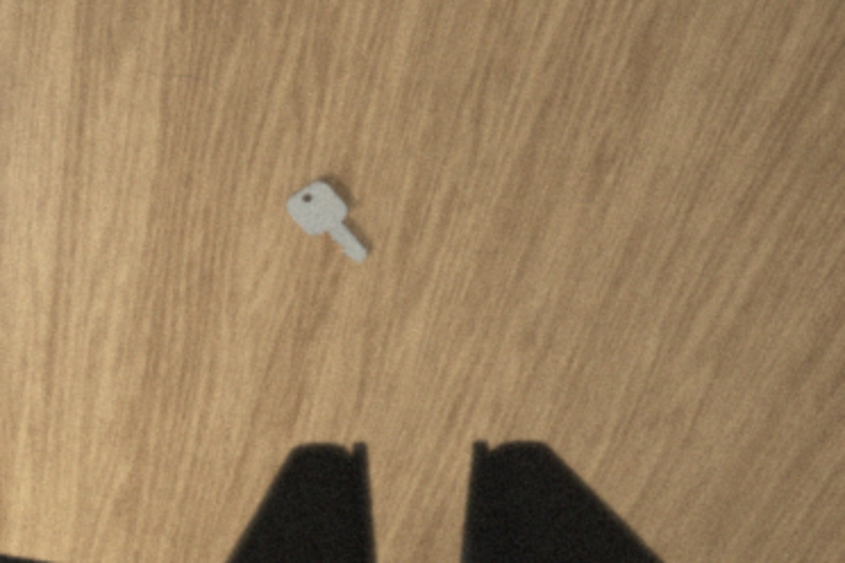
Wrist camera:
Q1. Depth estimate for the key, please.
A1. About 0.398 meters from the camera.

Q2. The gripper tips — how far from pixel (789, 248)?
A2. The gap is 0.367 meters.

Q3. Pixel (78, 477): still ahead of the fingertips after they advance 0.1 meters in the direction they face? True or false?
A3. True

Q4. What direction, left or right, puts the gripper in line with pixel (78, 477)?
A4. Pixel (78, 477)? left.

